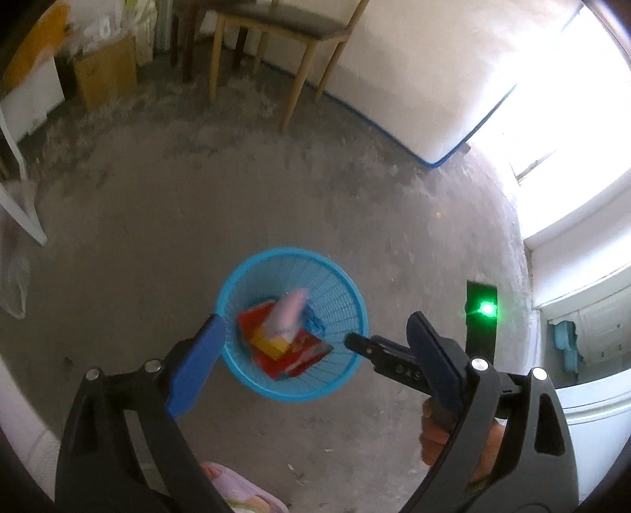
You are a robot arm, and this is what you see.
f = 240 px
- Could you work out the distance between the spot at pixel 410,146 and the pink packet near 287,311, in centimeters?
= 99.2
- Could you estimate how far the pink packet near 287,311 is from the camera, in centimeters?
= 46.7
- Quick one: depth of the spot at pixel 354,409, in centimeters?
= 53.4
